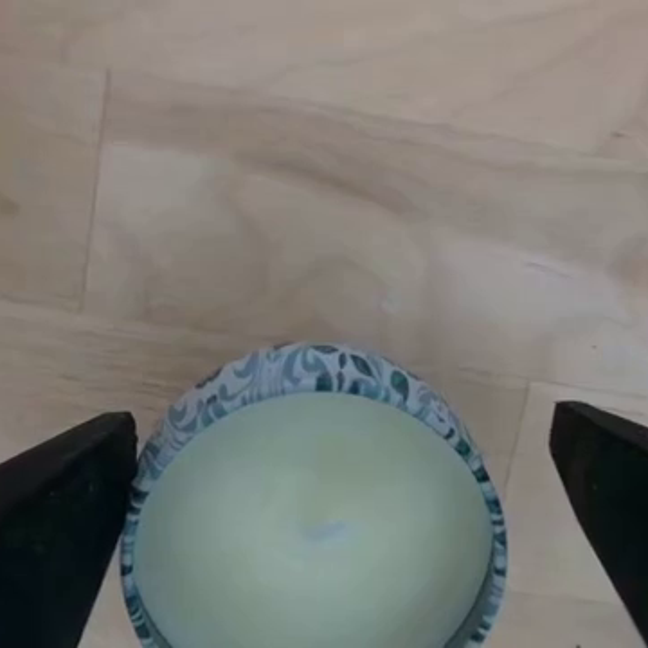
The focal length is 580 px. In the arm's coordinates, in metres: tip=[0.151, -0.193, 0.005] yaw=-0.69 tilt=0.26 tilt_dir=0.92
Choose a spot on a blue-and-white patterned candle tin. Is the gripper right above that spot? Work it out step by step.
Blue-and-white patterned candle tin: at (312, 515)
Going straight down, the gripper lands at: (346, 426)
Offset right in the picture ≈ -0.007 m
Offset up in the picture ≈ -0.012 m
Picture right, in the arm's axes = (cos(yaw), sin(yaw)) = (cos(-0.69), sin(-0.69)) = (0.771, -0.637)
Picture up, in the arm's axes = (-sin(yaw), cos(yaw)) = (0.637, 0.771)
Move = offset right × picture right + offset up × picture up = -0.007 × (0.771, -0.637) + (-0.012) × (0.637, 0.771) = (-0.013, -0.005) m
Goal = tip + move = (0.151, -0.193) + (-0.013, -0.005) = (0.138, -0.198) m
Distance to move = √((-0.013)² + (-0.005)²) = 0.014 m
Lined up (within 0.02 m)? 0.014 < 0.02, so yes
